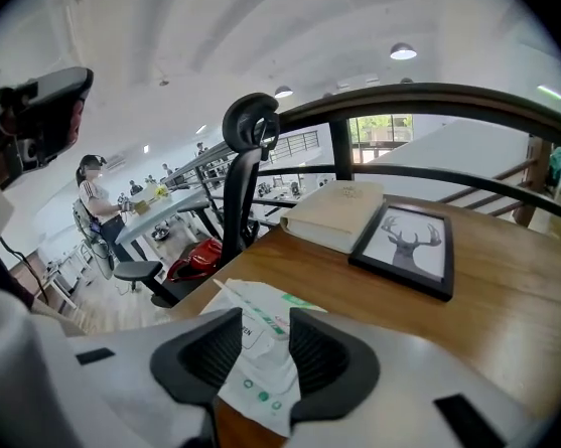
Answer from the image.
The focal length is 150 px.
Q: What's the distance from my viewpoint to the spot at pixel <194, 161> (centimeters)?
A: It's 124.8 centimeters away.
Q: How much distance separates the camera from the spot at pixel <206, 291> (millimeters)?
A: The camera is 233 millimeters from the spot at pixel <206, 291>.
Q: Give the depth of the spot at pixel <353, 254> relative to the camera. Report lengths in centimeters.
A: Around 21.9 centimeters.
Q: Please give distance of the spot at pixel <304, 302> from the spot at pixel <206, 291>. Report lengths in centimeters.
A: It's about 16.8 centimeters.
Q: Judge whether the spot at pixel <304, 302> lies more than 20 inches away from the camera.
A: nope
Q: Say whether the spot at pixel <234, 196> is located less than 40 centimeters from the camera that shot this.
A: yep
